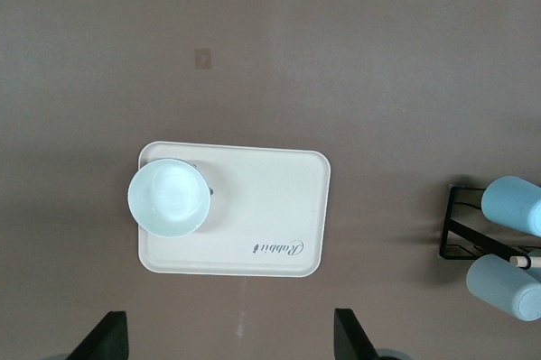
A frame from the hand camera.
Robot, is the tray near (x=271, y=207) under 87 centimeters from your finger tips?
Yes

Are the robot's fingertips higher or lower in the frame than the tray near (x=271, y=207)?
Lower

